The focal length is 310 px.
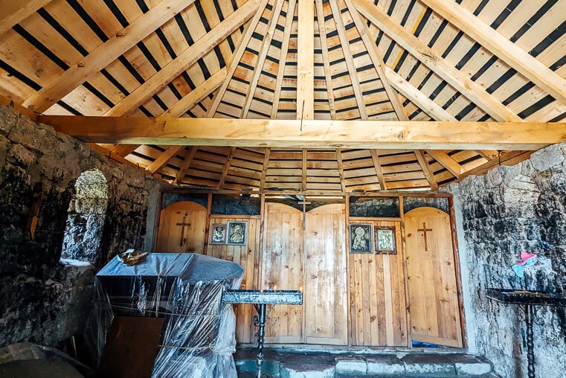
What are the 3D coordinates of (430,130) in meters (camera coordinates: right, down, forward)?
(1.32, -0.52, 2.69)

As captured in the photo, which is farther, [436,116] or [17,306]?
[436,116]

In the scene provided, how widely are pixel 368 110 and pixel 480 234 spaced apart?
2214 mm

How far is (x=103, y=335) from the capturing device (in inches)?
115

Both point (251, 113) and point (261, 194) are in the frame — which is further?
point (261, 194)

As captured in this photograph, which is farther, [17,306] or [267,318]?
[267,318]

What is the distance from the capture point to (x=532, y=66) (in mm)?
2364

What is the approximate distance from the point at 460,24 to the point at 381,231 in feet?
10.1

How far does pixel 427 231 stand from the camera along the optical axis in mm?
4661

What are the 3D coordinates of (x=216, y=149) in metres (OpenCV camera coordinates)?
(-0.97, -0.59, 4.65)

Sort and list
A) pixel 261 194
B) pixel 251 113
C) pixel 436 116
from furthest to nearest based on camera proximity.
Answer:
pixel 261 194 > pixel 251 113 > pixel 436 116

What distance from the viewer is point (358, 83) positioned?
11.9ft

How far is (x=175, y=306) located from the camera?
274 cm

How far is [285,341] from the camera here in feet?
14.8

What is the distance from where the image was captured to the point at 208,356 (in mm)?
2787

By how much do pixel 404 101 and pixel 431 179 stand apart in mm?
1521

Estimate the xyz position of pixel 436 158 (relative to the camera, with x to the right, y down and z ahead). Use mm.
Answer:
(2171, -434, 4224)

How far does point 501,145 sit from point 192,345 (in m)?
3.26

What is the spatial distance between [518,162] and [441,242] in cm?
174

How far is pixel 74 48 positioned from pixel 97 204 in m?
1.62

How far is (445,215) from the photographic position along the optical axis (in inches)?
182

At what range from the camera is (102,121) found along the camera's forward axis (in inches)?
111

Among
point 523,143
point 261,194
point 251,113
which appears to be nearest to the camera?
point 523,143
